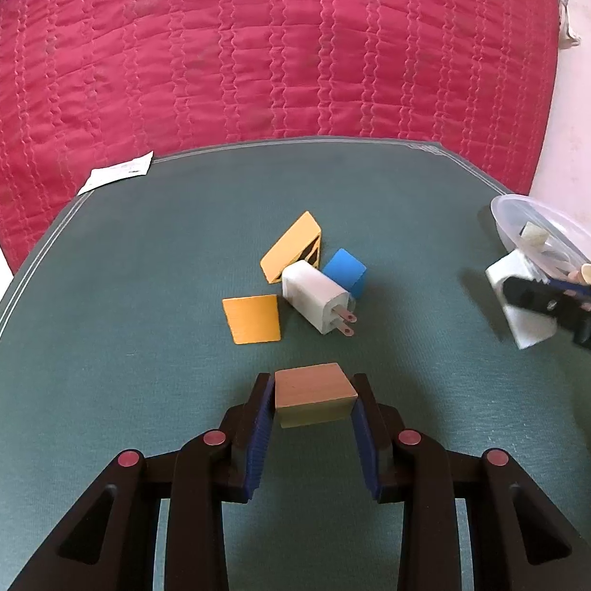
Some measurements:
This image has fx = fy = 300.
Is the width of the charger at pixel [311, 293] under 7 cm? yes
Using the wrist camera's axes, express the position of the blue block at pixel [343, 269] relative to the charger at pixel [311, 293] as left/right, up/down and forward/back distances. 2.2 cm to the right, 1.8 cm up, 2.8 cm forward
